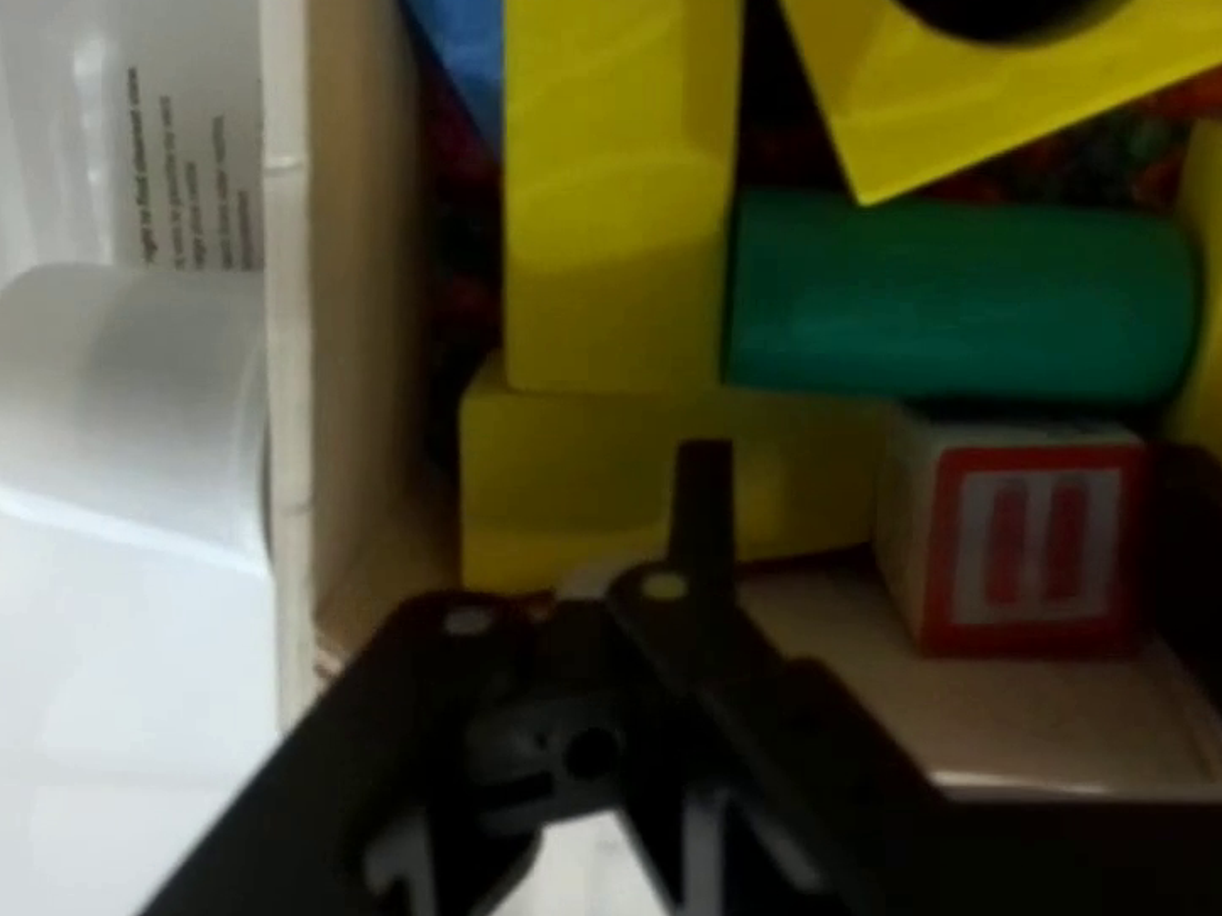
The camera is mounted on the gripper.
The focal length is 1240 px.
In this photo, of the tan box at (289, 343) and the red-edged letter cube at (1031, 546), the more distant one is the red-edged letter cube.
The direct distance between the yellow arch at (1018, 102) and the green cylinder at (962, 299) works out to 2.5cm.
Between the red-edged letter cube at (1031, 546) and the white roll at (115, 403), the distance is 12.0cm.
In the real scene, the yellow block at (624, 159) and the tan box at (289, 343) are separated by 4.5cm, point to point.
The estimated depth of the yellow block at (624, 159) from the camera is 14.9cm.
